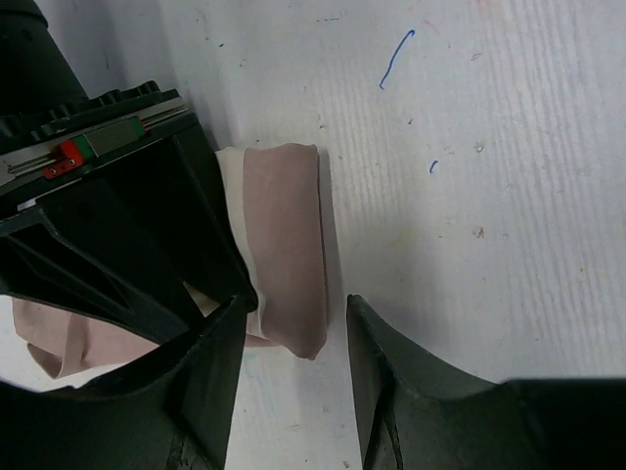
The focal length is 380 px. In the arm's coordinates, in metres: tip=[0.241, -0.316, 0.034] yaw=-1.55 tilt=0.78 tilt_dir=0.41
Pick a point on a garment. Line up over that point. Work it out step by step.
Garment: at (270, 185)
Going straight down, the gripper lands at: (308, 293)
Gap right in the image ≈ -0.016 m
Gap up in the image ≈ 0.044 m
Image right, in the arm's axes = (cos(yaw), sin(yaw)) = (cos(-1.55), sin(-1.55)) = (0.021, -1.000)
Image up, in the arm's axes = (-sin(yaw), cos(yaw)) = (1.000, 0.021)
Move = gap right · image right + gap up · image up = -0.016 · (0.021, -1.000) + 0.044 · (1.000, 0.021) = (0.044, 0.017) m
Target = tip + move = (0.241, -0.316) + (0.044, 0.017) = (0.285, -0.299) m
Distance to move = √(0.044² + 0.017²) = 0.047 m
Already lined up (within 0.02 m)? 0.047 ≥ 0.02, so no
